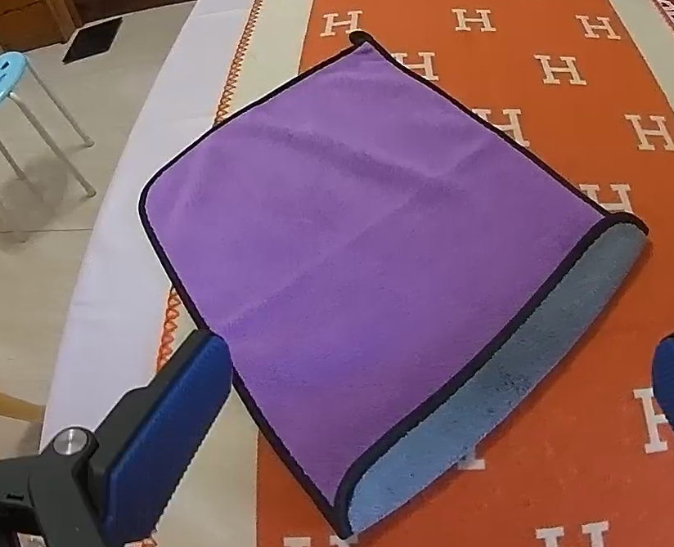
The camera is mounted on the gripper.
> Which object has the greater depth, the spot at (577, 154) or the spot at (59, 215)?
the spot at (59, 215)
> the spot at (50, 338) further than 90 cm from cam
yes
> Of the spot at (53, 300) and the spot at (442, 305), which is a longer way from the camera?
the spot at (53, 300)
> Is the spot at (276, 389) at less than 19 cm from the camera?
no
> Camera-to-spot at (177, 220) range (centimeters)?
40.3 cm
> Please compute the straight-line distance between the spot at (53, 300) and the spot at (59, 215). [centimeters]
31.1 cm
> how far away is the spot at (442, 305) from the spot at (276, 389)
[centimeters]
12.4 cm
